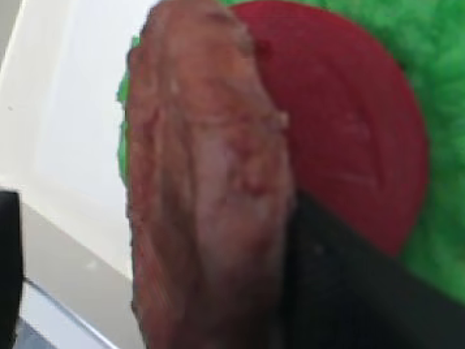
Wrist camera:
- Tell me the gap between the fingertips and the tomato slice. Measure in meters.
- 0.066 meters away.
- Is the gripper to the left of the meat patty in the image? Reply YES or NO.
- YES
